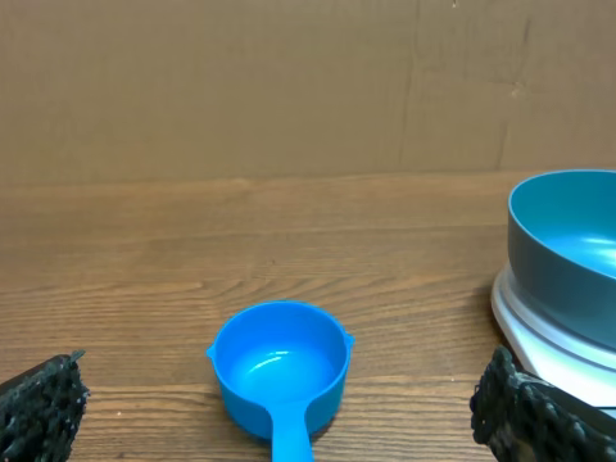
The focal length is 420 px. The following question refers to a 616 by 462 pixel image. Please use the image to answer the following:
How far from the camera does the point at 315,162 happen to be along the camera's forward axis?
1.987ft

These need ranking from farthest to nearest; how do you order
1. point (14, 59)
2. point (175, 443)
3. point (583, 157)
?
1. point (583, 157)
2. point (14, 59)
3. point (175, 443)

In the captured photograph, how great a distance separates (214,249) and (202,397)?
19.1cm

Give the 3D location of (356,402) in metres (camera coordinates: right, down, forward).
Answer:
(0.032, 0.115, 0.282)

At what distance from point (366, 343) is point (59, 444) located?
0.875 ft

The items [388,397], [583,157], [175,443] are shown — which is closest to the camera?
[175,443]

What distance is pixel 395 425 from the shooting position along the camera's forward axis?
26.7cm

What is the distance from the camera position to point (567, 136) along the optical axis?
609 millimetres

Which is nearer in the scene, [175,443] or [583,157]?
[175,443]

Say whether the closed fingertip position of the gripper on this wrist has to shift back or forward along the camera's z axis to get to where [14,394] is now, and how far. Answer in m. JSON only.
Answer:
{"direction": "back", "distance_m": 0.025}

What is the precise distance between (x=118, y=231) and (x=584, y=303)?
1.486 ft

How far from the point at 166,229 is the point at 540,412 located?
1.509 feet

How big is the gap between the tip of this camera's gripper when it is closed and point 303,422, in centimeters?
13.5

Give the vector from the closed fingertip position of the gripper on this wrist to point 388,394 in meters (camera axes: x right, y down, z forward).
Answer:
(0.060, 0.078, 0.192)

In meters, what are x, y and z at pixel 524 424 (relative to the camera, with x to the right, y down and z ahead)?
(0.041, 0.037, 0.081)

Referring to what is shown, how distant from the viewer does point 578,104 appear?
1.926 feet

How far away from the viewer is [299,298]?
0.375 metres

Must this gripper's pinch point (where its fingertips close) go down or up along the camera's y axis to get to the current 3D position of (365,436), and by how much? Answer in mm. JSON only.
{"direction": "down", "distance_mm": 94}

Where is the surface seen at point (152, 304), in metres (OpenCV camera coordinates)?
(-0.141, 0.066, 0.369)

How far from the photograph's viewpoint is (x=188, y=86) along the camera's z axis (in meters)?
0.543

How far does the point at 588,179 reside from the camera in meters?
0.350

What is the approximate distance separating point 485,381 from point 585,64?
61.9cm

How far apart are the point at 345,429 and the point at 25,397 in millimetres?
227

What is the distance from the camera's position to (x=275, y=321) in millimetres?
301

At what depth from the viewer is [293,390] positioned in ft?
0.936

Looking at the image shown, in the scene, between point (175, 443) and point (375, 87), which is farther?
point (375, 87)
